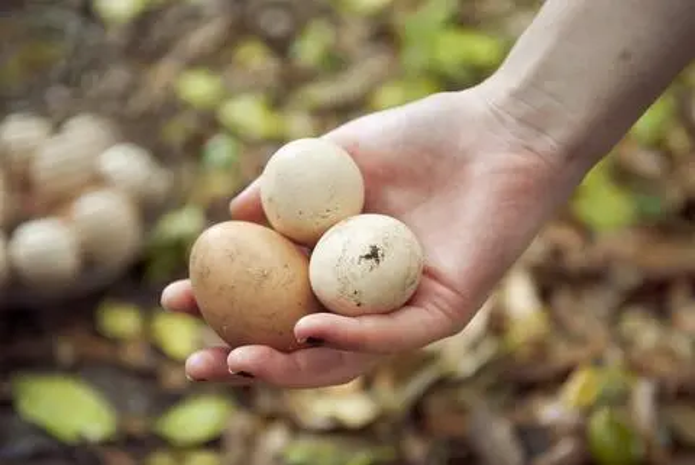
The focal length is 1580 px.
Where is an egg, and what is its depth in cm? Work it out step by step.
Location: (251, 284)
Edge pixels: (204, 231), (300, 346)
Span in pixels = sqrt((300 - 204)^2 + (346 - 231)^2) = 150 px
True span: about 5.6 cm
Distance = focal length * true span / span in pixels = 1580 * 5.6 / 150 = 59.0 cm
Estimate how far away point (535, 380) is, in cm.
81.9
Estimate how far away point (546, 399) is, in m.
0.810
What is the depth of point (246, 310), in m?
0.586
